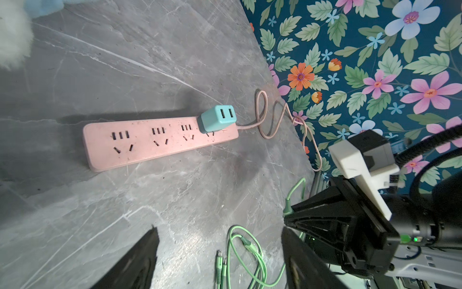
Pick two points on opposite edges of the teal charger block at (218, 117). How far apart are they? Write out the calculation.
Real size ≈ 5.0 cm
Edge pixels: (202, 123), (234, 112)
Apparent size = √((234 − 202)² + (123 − 112)²) = 34 px
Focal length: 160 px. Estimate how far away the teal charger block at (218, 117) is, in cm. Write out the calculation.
Depth = focal length × real size ÷ apparent size = 160 × 5.0 ÷ 34 = 23.5 cm
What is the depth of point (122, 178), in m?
0.189
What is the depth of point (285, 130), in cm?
54.3
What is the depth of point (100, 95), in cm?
19.4
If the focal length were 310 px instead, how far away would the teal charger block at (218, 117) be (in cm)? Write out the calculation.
Depth = focal length × real size ÷ apparent size = 310 × 5.0 ÷ 34 = 45.6 cm
